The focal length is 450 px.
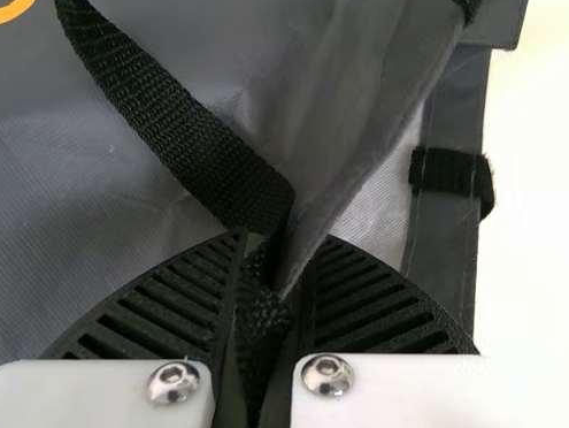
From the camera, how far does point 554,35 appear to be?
36.9 centimetres

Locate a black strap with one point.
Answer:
[159, 123]

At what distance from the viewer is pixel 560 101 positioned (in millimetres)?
352

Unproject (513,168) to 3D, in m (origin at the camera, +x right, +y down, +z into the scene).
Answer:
(0.175, -0.035, 0.333)

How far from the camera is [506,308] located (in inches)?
11.86

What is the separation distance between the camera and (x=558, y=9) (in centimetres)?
37.7

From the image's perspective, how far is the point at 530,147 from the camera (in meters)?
0.339

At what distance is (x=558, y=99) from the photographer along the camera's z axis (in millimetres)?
353

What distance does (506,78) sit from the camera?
13.84 inches

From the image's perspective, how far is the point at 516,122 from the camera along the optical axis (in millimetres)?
343
